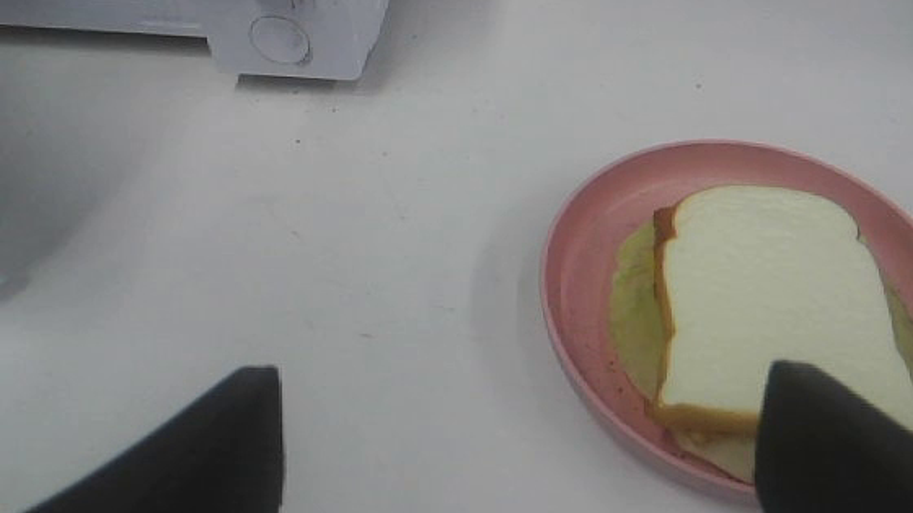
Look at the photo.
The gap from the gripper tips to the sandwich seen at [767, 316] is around 0.27m.
